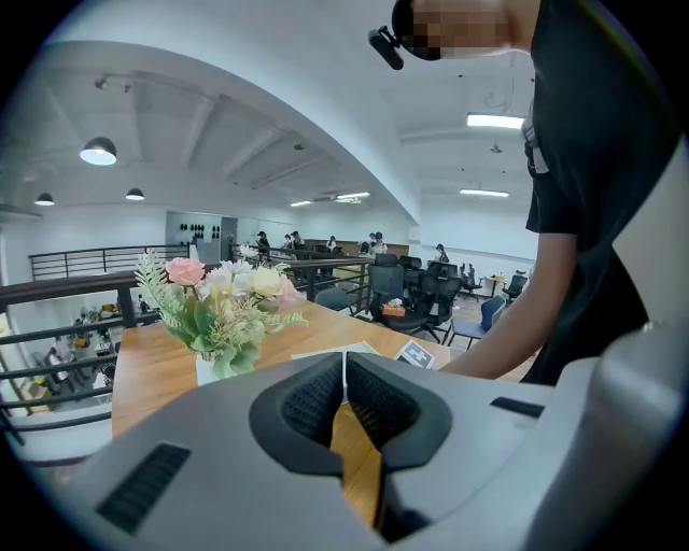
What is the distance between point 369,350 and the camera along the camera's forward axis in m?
0.49

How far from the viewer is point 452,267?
1703 mm

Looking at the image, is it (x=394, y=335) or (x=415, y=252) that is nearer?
(x=394, y=335)

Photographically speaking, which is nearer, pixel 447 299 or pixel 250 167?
pixel 447 299

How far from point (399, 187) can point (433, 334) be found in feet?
9.61

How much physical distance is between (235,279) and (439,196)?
6.44 metres

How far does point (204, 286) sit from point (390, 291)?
2064 mm

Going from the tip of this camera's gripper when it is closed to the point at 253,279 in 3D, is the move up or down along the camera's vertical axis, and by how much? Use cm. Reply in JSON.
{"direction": "up", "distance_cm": 4.8}

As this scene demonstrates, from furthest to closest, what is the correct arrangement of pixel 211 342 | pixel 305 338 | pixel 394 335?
pixel 394 335, pixel 305 338, pixel 211 342

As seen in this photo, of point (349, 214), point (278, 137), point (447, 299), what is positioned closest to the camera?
point (447, 299)

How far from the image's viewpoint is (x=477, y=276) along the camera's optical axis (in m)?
4.63

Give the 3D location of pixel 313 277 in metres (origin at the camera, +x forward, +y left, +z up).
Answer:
(1.476, 0.282, -0.025)

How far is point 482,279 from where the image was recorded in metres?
4.49

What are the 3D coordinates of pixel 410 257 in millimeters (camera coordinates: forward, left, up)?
(2512, -1067, 271)

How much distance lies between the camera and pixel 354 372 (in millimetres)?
90

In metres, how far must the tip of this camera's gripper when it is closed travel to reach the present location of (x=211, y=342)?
0.15

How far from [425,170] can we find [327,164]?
104.57 inches

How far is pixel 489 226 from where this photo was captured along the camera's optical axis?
417.7 cm

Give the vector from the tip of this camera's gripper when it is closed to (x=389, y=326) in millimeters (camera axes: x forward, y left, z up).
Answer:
(1559, -471, -509)

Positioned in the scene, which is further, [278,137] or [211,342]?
[278,137]

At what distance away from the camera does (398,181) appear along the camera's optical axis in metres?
3.07

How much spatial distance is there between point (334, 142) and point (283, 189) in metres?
5.12

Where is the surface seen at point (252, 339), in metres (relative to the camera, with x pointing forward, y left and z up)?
(0.165, 0.106, -0.075)

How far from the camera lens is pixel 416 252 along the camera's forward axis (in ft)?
18.04

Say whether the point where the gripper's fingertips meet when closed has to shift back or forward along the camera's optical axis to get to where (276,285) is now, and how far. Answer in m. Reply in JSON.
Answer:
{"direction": "forward", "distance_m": 0.072}

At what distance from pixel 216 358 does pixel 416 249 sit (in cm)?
605.5

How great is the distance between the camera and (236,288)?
0.487 ft
